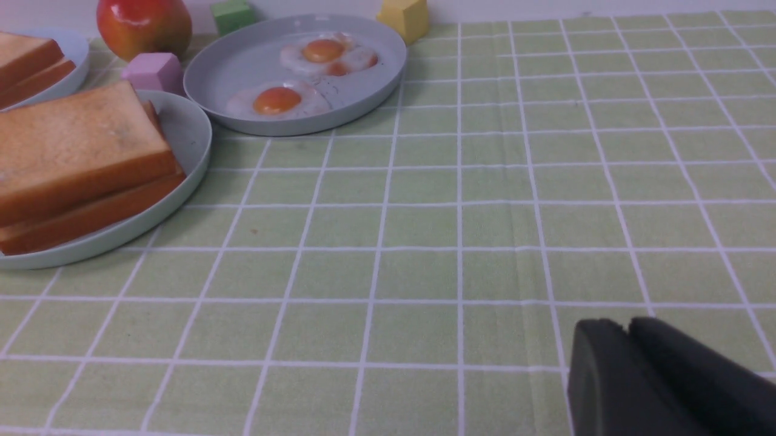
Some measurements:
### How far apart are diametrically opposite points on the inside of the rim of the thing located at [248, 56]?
Approx. 17.4 centimetres.

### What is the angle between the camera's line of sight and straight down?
Approx. 47 deg.

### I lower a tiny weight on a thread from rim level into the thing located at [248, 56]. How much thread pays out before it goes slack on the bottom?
Approx. 1.4 centimetres.

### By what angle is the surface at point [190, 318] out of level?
Approx. 0 deg.

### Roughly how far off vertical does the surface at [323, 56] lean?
Approx. 83 deg.

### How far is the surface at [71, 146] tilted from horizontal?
Approx. 5 deg.

